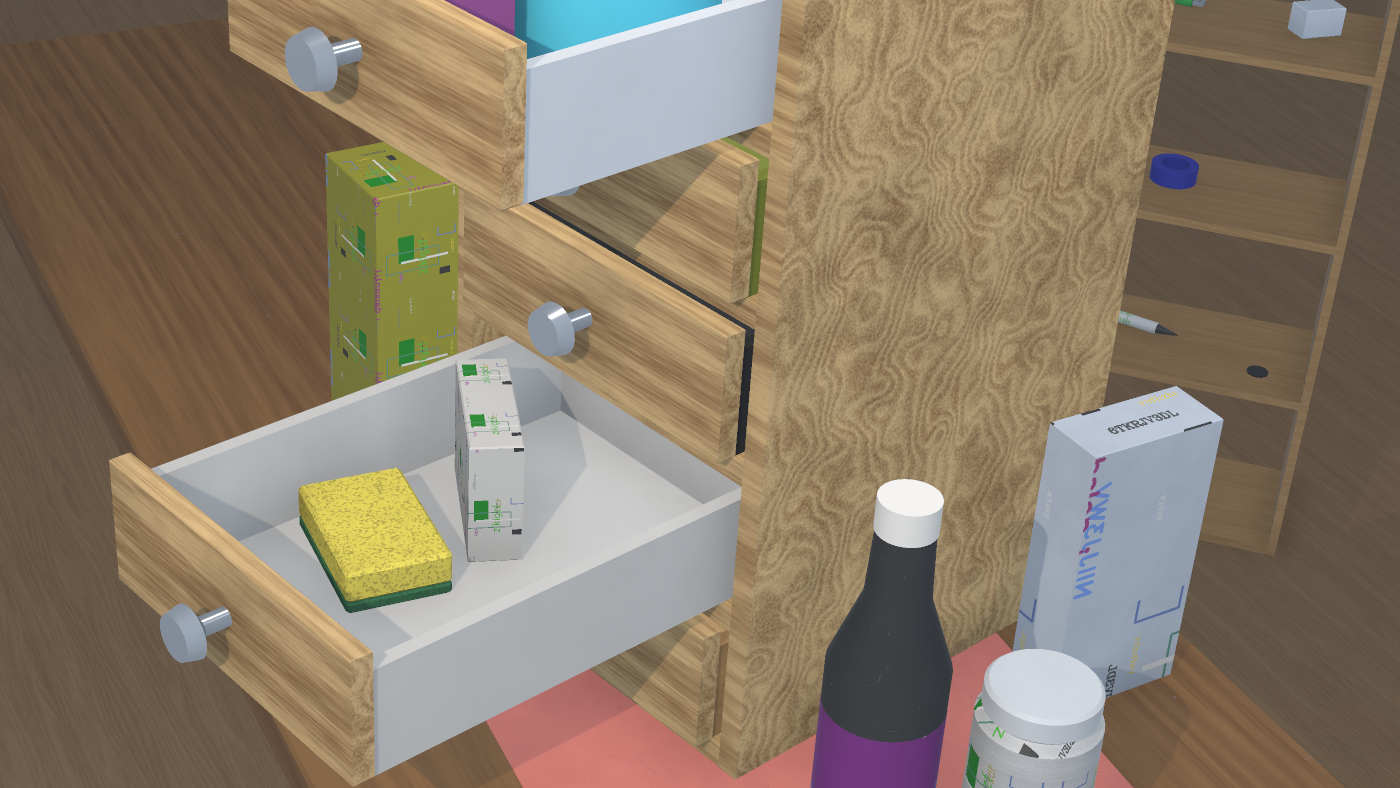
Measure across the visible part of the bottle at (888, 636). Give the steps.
Actual size: about 4.9 cm
Opposite edges: (838, 630), (945, 643)
Apparent size = sqrt((945 - 838)^2 + (643 - 630)^2) = 108 px
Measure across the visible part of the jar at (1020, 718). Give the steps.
Actual size: about 6.1 cm
Opposite edges: (973, 717), (1104, 721)
Apparent size = sqrt((1104 - 973)^2 + (721 - 717)^2) = 131 px
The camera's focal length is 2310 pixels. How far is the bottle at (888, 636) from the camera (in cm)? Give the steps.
Distance = focal length * actual size / apparent size = 2310 * 4.9 / 108 = 104.8 cm
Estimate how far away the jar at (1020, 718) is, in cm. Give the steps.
Distance = focal length * actual size / apparent size = 2310 * 6.1 / 131 = 107.6 cm
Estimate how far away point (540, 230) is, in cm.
116.9
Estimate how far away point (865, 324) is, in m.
1.12
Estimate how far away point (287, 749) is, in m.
1.22
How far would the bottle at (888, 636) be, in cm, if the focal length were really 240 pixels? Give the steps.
Distance = focal length * actual size / apparent size = 240 * 4.9 / 108 = 10.9 cm
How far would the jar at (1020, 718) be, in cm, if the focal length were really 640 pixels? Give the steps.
Distance = focal length * actual size / apparent size = 640 * 6.1 / 131 = 29.8 cm
